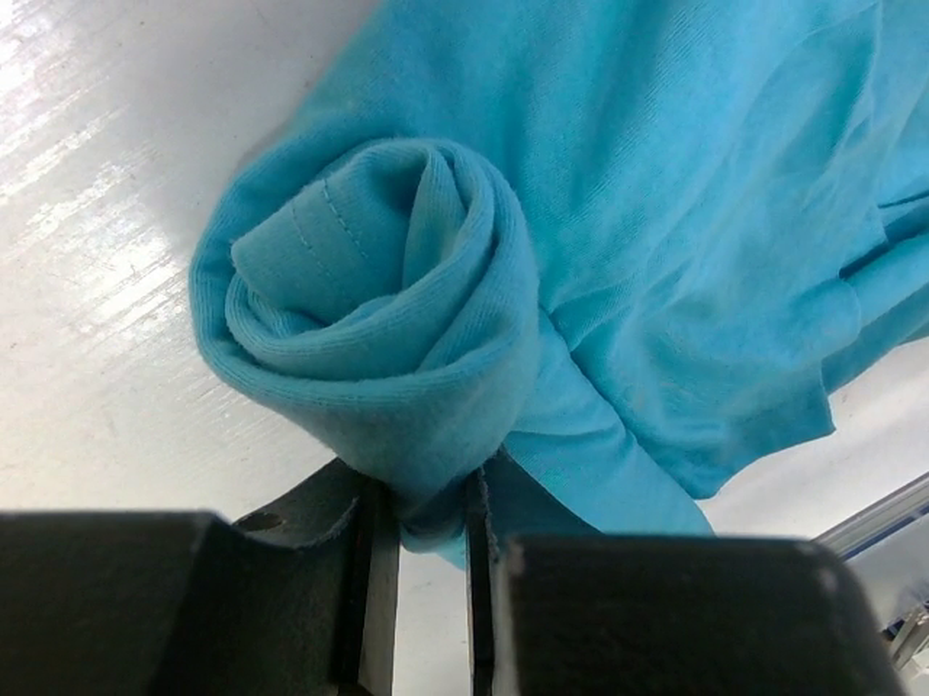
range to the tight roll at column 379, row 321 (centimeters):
10
